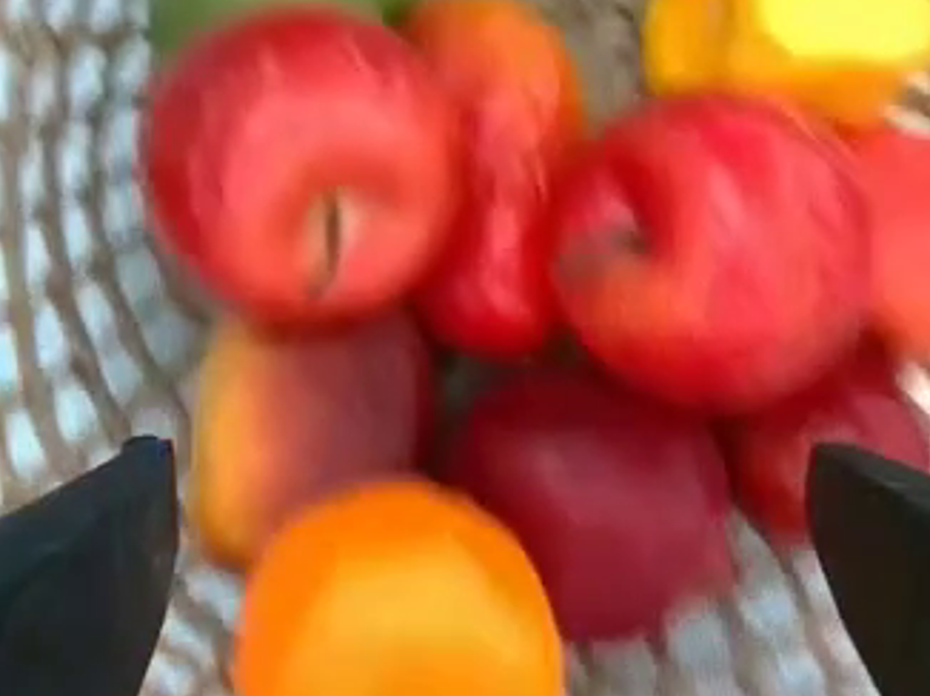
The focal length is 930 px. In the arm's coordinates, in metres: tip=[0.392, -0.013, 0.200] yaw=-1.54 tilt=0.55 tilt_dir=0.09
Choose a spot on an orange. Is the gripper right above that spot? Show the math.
Orange: pixel (395, 648)
Going straight down, the gripper lands at: (482, 483)
Error right in the picture ~ -0.019 m
Error up in the picture ~ -0.032 m
Picture right, in the arm's axes = (cos(yaw), sin(yaw)) = (cos(-1.54), sin(-1.54)) = (0.031, -1.000)
Picture up, in the arm's axes = (-sin(yaw), cos(yaw)) = (1.000, 0.031)
Move = error right * picture right + error up * picture up = -0.019 * (0.031, -1.000) + (-0.032) * (1.000, 0.031) = (-0.033, 0.018) m
New position = tip + move = (0.392, -0.013) + (-0.033, 0.018) = (0.359, 0.005) m
Length of the move = sqrt((-0.033)**2 + 0.018**2) = 0.038 m
Lined up (within 0.02 m)? 0.038 >= 0.02, so no
